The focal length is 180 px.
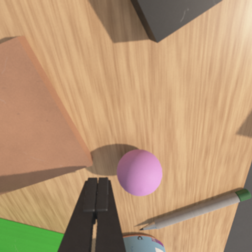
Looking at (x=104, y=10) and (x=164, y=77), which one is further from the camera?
(x=164, y=77)

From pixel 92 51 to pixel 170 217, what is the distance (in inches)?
6.44

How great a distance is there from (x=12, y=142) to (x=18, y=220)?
9.8 centimetres

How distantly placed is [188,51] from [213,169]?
0.10 m

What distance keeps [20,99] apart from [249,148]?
0.554 feet

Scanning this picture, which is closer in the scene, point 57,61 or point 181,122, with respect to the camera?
point 57,61

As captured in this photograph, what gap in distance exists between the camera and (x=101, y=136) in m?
0.13

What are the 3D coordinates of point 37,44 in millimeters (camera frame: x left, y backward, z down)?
(48, -96, -44)

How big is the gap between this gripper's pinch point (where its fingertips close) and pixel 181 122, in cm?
7.2

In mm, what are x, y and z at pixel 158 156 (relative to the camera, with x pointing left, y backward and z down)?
(-26, -144, 24)

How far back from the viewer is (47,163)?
4.92 inches

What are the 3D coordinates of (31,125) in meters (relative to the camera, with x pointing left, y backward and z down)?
(0.058, -0.109, -0.001)

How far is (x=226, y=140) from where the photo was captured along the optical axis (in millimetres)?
142

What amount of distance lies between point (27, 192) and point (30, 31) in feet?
0.41

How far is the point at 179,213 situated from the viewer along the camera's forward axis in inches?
6.93

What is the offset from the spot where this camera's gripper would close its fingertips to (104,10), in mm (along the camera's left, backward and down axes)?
(-7, 29, -97)

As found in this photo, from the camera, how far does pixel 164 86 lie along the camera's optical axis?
11.5 cm

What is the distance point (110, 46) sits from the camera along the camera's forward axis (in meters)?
0.10

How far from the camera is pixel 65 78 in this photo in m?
0.11

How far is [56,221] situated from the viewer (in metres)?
0.17

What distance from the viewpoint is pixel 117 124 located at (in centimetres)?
12.5

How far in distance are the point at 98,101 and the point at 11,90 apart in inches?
1.90

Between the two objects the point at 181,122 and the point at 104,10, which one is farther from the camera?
the point at 181,122

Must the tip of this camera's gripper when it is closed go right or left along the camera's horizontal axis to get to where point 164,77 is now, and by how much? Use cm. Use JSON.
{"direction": "right", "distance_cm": 4.2}
